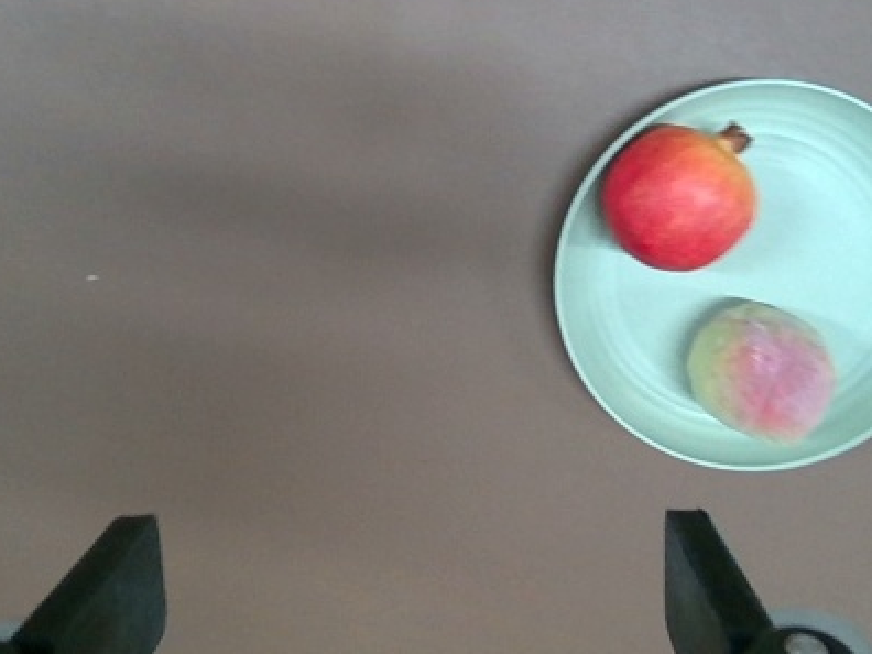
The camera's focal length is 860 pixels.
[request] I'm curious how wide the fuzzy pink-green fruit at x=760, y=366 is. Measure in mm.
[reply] 76mm
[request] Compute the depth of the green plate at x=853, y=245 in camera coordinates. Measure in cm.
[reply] 48.6cm
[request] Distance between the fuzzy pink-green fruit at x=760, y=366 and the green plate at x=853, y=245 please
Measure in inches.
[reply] 4.0in
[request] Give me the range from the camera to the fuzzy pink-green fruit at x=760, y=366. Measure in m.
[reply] 0.440m
